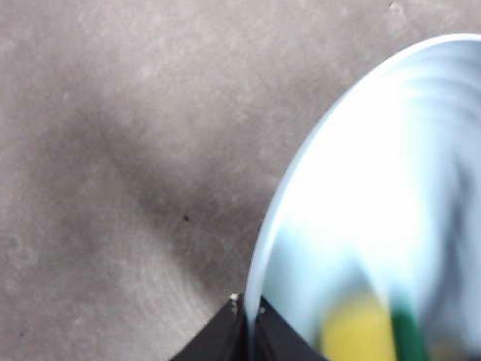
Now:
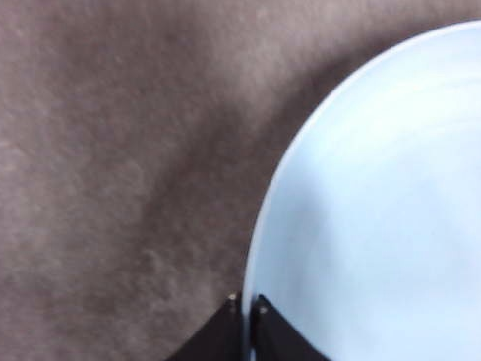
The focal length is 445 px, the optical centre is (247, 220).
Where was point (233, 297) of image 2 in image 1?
on the gripper
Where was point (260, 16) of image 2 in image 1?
[61, 99]
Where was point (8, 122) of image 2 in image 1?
out of view
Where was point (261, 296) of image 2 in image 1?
on the gripper
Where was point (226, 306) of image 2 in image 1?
on the gripper
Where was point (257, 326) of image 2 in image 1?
on the gripper
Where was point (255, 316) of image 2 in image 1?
on the gripper
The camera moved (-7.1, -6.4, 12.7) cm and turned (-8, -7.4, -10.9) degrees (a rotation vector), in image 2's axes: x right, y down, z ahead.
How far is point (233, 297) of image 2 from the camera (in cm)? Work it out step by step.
Same point in image 1: it moves with the camera, so can't triangulate
Depth by eye: about 12.9 cm
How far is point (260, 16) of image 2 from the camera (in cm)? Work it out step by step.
Same point in image 1: (61, 99)
Lens distortion: small
With the camera's turn undone = (61, 99) rotated by (8, 7.4, 10.9) degrees = (149, 7)
Shift in x = 149 - 260 = -111 px
Pixels from centre = 149 - 247 = -98 px
Depth = (focal length * move right - pixels from centre * move ahead) / shift = (445 * (-7.1) - (-98) * 12.7) / (-111) = (-3159.5 - (-1244.6)) / (-111) = -1914.9 / (-111) = 17.3 cm
